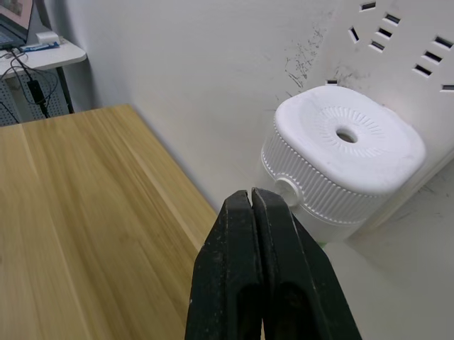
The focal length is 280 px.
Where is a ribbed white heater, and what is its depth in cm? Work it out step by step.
Pixel: (338, 151)
Edges: (280, 106), (383, 202)
Span in pixels = √((383 − 280)² + (202 − 106)²) = 141 px
True span ≈ 5.6 cm
Distance = focal length × true span / span in pixels = 280 × 5.6 / 141 = 11.1 cm
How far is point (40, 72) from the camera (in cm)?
78.9
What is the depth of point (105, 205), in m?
0.374
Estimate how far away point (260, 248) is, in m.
0.068
